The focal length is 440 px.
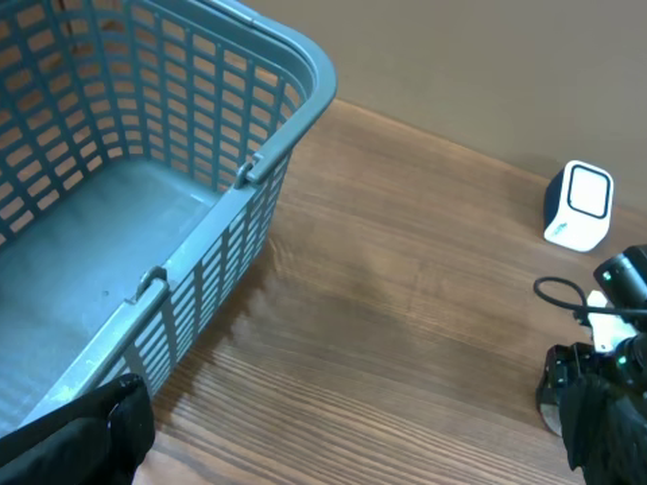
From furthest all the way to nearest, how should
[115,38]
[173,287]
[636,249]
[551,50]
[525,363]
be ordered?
1. [551,50]
2. [525,363]
3. [115,38]
4. [636,249]
5. [173,287]

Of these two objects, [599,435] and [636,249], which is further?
[636,249]

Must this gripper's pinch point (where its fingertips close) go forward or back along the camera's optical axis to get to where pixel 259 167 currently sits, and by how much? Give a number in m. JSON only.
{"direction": "forward", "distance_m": 0.208}

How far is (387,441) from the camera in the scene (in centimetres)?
48.7

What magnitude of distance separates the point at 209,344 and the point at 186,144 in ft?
0.872

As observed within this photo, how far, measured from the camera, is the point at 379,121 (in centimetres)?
78.6

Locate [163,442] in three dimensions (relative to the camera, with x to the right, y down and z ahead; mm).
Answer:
(-161, 203, 458)

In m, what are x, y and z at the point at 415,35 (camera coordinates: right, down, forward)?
(0.144, -0.321, 0.666)

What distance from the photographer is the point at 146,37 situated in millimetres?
489

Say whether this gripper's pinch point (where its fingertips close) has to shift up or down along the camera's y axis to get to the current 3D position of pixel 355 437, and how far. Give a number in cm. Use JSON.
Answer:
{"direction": "down", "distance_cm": 18.3}

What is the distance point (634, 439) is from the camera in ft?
0.231

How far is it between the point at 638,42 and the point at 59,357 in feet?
2.687

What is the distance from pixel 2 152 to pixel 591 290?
0.784 m

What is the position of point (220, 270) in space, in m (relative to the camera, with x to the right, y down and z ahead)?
(-0.086, 0.023, 0.380)

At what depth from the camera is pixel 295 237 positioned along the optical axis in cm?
62.0

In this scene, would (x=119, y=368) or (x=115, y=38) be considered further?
(x=115, y=38)

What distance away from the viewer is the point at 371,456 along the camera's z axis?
0.477m

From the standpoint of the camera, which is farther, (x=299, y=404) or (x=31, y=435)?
(x=299, y=404)

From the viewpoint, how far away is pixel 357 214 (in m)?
0.662

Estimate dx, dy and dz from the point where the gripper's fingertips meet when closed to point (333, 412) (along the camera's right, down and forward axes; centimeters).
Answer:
(0.4, 16.0, 40.2)

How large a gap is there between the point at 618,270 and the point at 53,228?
639 mm

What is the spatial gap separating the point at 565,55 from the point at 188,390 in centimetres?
67.9

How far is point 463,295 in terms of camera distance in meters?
0.610

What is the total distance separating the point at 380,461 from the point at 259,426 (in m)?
0.138

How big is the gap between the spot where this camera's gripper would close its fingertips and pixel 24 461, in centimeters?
5.8

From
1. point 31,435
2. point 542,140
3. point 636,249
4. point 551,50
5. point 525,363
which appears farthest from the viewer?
point 542,140

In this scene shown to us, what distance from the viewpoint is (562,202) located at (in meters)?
0.659
